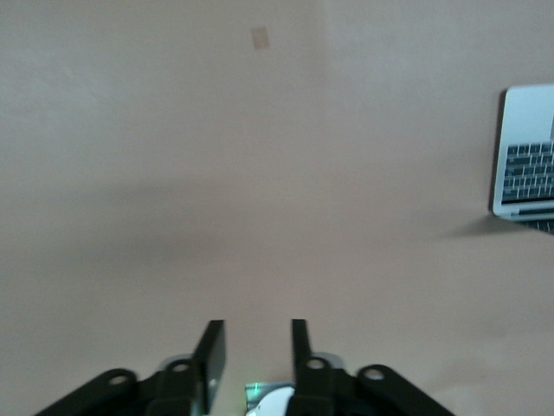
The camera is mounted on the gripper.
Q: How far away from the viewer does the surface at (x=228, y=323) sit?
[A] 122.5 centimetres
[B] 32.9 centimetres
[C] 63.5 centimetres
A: C
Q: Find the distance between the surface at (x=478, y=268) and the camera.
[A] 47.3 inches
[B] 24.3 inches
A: B
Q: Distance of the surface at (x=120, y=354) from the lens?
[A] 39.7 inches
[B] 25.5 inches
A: B
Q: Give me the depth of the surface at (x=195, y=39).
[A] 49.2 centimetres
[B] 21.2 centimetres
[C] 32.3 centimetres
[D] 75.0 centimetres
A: A
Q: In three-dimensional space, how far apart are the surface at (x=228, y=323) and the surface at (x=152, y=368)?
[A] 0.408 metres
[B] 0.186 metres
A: B
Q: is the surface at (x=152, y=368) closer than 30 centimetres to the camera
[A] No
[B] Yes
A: A
